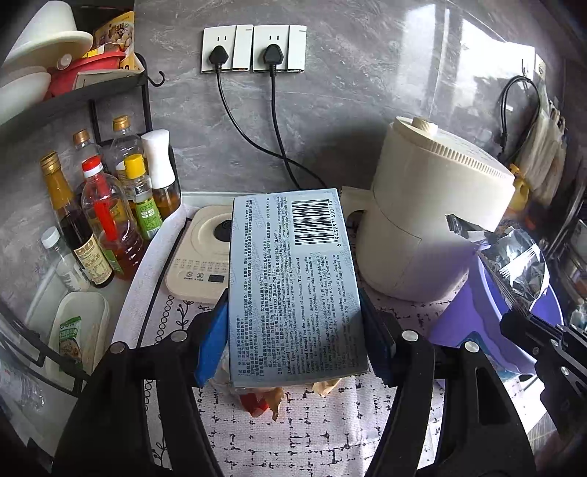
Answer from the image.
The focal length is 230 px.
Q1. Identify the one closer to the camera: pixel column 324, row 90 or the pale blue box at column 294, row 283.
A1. the pale blue box at column 294, row 283

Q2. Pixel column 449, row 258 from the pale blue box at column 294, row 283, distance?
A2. 10.5 inches

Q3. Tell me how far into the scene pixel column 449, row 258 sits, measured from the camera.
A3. 10.2 inches

